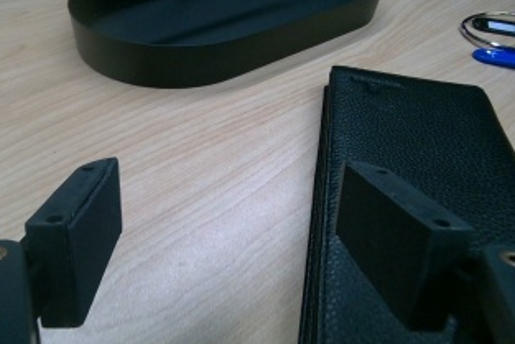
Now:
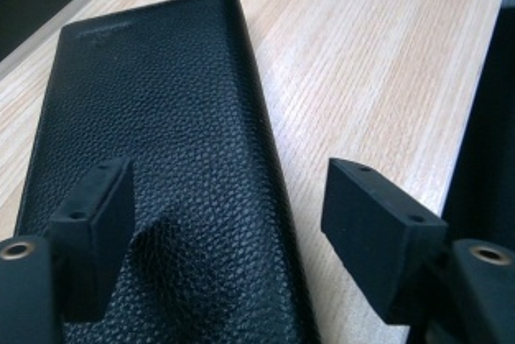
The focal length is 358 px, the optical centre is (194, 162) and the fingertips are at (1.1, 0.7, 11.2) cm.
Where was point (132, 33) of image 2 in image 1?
[401, 93]
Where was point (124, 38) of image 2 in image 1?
[395, 94]
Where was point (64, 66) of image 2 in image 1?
[341, 95]
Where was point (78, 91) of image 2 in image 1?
[357, 117]
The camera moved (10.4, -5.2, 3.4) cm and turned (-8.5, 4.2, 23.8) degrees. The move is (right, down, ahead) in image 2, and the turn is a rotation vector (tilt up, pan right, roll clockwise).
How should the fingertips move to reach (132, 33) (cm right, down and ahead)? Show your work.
Same point in image 1: (401, 93)
Lens distortion: small
With the camera's turn undone = (401, 93) rotated by (8.5, -4.2, -23.8) degrees = (322, -35)
Disparity in x = 322 - 132 = 190 px
Pixels from centre = 322 - 194 = 128 px
Depth = (focal length * move right - pixels from centre * move ahead) / disparity = (358 * 10.4 - 128 * 3.4) / 190 = (3723.2 - 435.2) / 190 = 3288 / 190 = 17.3 cm
Right of the camera = (x - centre x) * depth / focal length = (132 - 194) * 17.3 / 358 = -3.0 cm
Down from the camera = (y - centre y) * depth / focal length = (33 - 162) * 17.3 / 358 = -6.2 cm
From the fingertips = (right, down, depth) - fingertips = (-3.0, -6.2, 17.3) - (1.1, 0.7, 11.2) = (-4.1, -6.9, 6.1) cm
Would closing now pinch that exact spot? no
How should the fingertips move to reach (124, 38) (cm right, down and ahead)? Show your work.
Same point in image 1: (395, 94)
Lens distortion: small
With the camera's turn undone = (395, 94) rotated by (8.5, -4.2, -23.8) degrees = (317, -31)
Disparity in x = 317 - 124 = 193 px
Pixels from centre = 317 - 194 = 123 px
Depth = (focal length * move right - pixels from centre * move ahead) / disparity = (358 * 10.4 - 123 * 3.4) / 193 = (3723.2 - 418.2) / 193 = 3305 / 193 = 17.1 cm
Right of the camera = (x - centre x) * depth / focal length = (124 - 194) * 17.1 / 358 = -3.3 cm
Down from the camera = (y - centre y) * depth / focal length = (38 - 162) * 17.1 / 358 = -5.9 cm
From the fingertips = (right, down, depth) - fingertips = (-3.3, -5.9, 17.1) - (1.1, 0.7, 11.2) = (-4.4, -6.6, 5.9) cm
Would closing now pinch that exact spot? no
